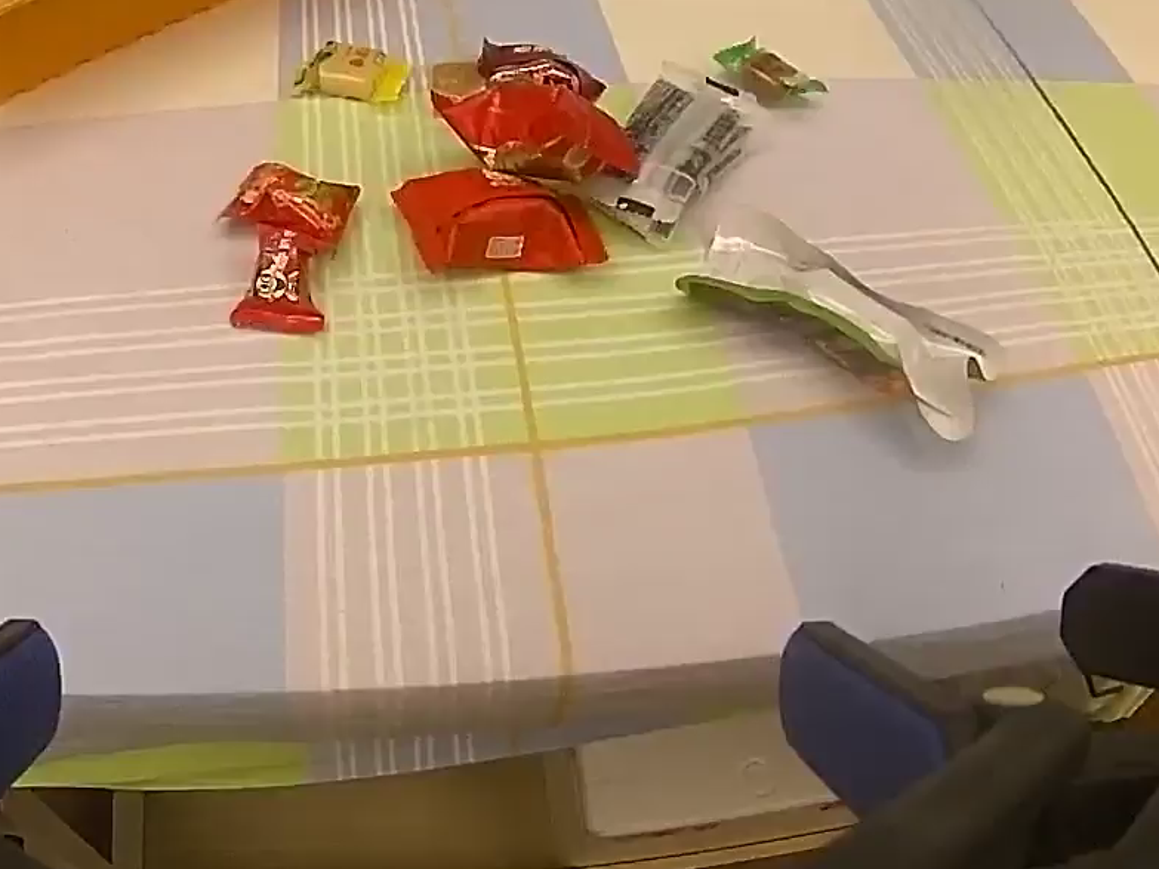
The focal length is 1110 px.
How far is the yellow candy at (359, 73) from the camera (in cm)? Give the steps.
True size ≈ 4.4 cm
Edges: (301, 65), (408, 81)
Apparent size = √((408 − 301)² + (81 − 65)²) = 108 px
Depth = focal length × true size ÷ apparent size = 1110 × 4.4 ÷ 108 = 45.2 cm
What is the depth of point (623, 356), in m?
0.36
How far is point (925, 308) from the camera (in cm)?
38.0
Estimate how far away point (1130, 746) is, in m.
0.08
